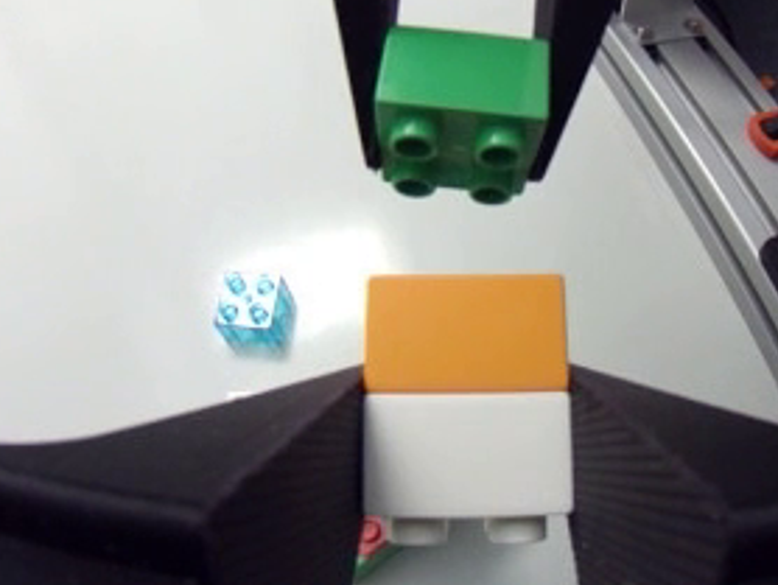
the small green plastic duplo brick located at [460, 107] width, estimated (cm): 3
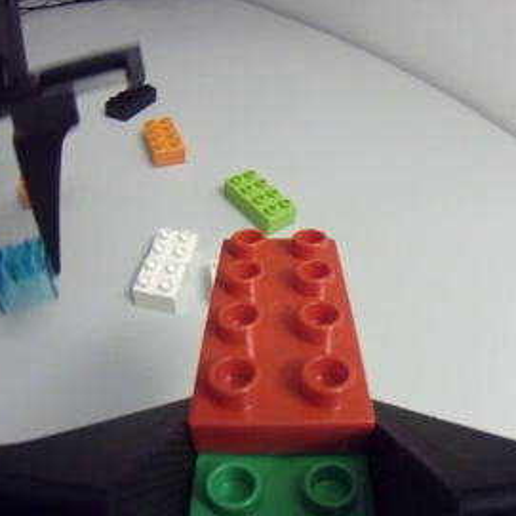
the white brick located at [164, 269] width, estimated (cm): 3
